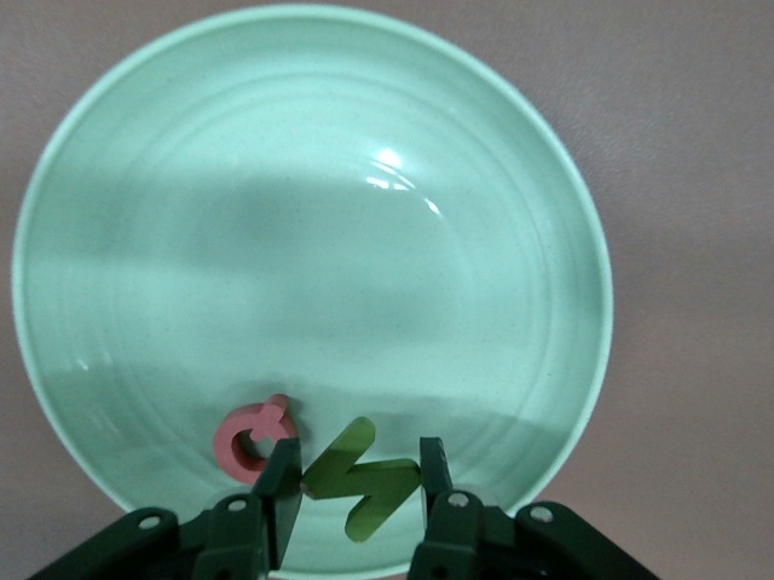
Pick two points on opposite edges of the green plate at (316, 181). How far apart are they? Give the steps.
True span ~ 19.2 cm
Edge pixels: (13, 267), (608, 256)
Span in the image = sqrt((608 - 13)**2 + (267 - 256)**2) = 595 px
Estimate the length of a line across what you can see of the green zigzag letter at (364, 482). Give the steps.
True span ~ 3.0 cm
Edge pixels: (327, 447), (394, 511)
Span in the image = sqrt((394 - 327)**2 + (511 - 447)**2) = 93 px
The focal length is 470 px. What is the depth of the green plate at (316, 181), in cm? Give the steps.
Distance = focal length * true span / span in the image = 470 * 19.2 / 595 = 15.2 cm
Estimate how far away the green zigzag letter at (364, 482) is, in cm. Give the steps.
Distance = focal length * true span / span in the image = 470 * 3.0 / 93 = 15.2 cm
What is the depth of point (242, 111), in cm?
15.8
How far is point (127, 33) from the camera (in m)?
0.158
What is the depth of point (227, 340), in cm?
17.8
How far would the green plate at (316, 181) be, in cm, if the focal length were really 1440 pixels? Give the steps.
Distance = focal length * true span / span in the image = 1440 * 19.2 / 595 = 46.5 cm
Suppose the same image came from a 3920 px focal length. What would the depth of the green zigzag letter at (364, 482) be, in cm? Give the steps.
Distance = focal length * true span / span in the image = 3920 * 3.0 / 93 = 126.5 cm
